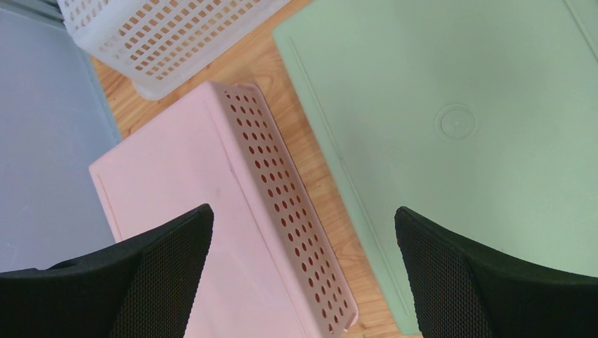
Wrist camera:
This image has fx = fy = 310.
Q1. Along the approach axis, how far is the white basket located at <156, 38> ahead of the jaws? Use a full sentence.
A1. Only counting the approach direction, the white basket located at <156, 38> is forward of the fingertip plane by 23.6 centimetres.

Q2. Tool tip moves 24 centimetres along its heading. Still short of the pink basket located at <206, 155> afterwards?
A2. No

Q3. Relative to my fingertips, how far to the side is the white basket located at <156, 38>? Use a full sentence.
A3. The lateral offset of the white basket located at <156, 38> from the gripper fingertips is 16.4 centimetres left.

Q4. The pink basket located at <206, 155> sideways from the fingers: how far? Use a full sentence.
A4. The horizontal offset in the image from the tool tip to the pink basket located at <206, 155> is 9.2 centimetres left.

